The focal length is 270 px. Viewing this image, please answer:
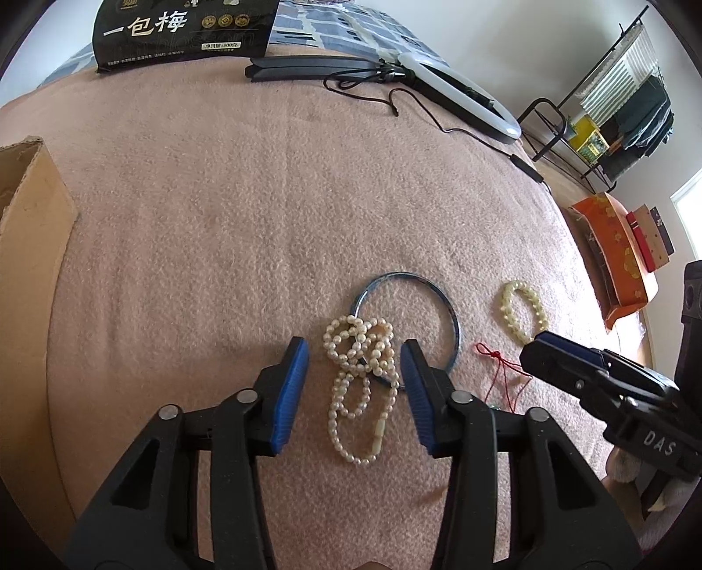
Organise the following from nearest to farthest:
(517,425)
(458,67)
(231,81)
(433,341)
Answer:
(517,425) < (433,341) < (231,81) < (458,67)

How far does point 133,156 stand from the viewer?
13.1cm

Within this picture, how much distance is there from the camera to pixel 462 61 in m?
1.159

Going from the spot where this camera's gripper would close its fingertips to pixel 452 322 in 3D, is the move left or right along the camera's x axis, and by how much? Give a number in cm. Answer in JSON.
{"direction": "right", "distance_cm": 6.3}

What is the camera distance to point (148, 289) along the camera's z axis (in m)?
0.108

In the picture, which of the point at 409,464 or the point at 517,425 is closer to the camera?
the point at 517,425

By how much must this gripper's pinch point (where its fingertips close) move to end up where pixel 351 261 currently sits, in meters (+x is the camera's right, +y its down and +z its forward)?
(0.000, -0.043, 0.024)

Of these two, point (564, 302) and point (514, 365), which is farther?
point (564, 302)

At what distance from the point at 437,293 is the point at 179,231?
15.9cm

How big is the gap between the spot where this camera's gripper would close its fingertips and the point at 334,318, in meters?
0.017

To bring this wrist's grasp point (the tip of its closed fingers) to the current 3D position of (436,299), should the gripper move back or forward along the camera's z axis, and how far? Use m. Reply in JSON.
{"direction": "forward", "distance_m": 0.033}

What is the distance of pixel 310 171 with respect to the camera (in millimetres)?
174

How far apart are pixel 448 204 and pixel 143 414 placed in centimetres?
24.9

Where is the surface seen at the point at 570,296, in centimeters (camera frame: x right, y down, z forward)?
(25.1, 2.4, 23.6)

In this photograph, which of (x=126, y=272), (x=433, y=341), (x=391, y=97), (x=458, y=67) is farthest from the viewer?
(x=458, y=67)

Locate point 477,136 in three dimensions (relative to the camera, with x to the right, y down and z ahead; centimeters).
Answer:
(17.4, -19.3, 31.0)

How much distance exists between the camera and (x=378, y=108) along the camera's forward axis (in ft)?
0.812

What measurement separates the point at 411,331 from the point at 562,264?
0.247m

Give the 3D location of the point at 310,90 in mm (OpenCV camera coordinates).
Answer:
(-42, -188, 224)

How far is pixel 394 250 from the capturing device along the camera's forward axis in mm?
168

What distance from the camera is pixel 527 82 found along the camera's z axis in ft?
4.007

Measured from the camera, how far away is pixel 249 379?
0.111 metres

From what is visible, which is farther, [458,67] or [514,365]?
[458,67]

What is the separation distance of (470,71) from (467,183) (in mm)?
1677

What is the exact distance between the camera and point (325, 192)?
0.557 ft

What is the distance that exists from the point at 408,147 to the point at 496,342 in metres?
0.184

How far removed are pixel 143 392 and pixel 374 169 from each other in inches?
8.16
